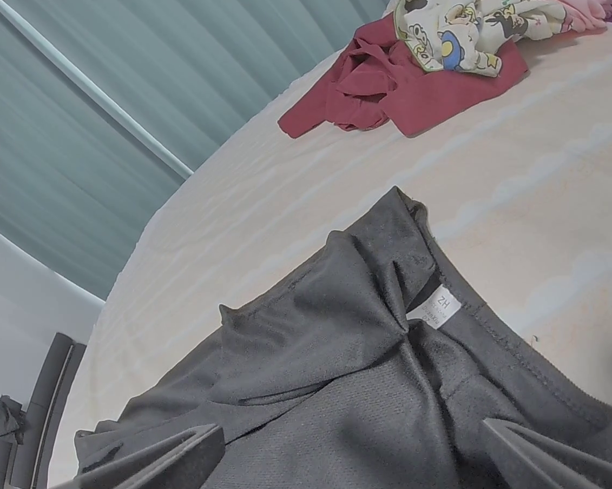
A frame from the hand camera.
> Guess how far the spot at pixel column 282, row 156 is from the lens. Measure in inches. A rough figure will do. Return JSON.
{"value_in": 19}
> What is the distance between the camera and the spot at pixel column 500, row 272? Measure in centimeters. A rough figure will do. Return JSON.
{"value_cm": 12}
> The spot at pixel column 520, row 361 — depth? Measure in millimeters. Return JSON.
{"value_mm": 92}
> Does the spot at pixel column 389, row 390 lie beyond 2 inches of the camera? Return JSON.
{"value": true}
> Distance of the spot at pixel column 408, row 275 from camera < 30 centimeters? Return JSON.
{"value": true}
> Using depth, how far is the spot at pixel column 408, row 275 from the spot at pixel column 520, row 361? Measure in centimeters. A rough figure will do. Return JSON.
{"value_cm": 7}
